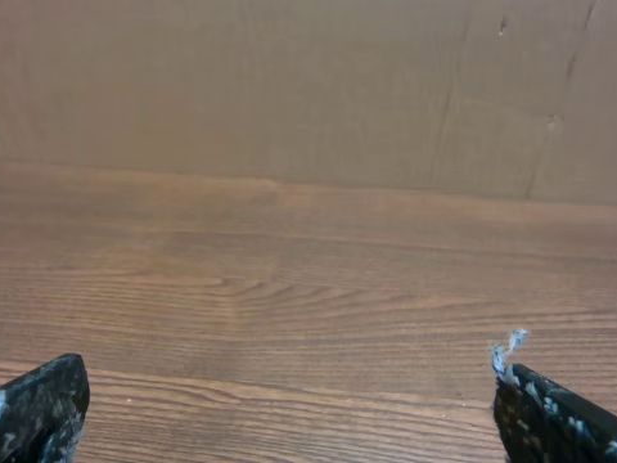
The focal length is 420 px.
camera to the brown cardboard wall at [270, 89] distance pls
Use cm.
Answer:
56 cm
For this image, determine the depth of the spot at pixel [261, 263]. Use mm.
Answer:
431 mm
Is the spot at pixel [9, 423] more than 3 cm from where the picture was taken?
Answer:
Yes
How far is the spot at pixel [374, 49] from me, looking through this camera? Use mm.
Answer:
535 mm
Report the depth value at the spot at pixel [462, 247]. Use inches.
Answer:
19 in
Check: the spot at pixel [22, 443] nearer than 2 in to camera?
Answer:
No
